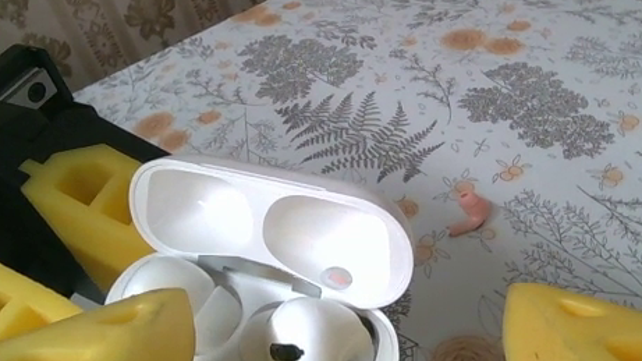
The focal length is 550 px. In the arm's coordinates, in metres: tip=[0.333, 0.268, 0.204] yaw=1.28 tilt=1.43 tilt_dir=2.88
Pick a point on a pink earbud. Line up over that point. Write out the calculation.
Pink earbud: at (468, 211)
Going straight down, the gripper lands at: (354, 329)
Error right in the picture ≈ 0.047 m
Error up in the picture ≈ 0.188 m
Picture right, in the arm's axes = (cos(yaw), sin(yaw)) = (cos(1.28), sin(1.28)) = (0.287, 0.958)
Picture up, in the arm's axes = (-sin(yaw), cos(yaw)) = (-0.958, 0.287)
Move = error right · picture right + error up · picture up = 0.047 · (0.287, 0.958) + 0.188 · (-0.958, 0.287) = (-0.167, 0.099) m
Goal = tip + move = (0.333, 0.268) + (-0.167, 0.099) = (0.166, 0.367) m
Length of the move = √((-0.167)² + 0.099²) = 0.194 m
Already lined up (within 0.02 m)? 0.194 ≥ 0.02, so no
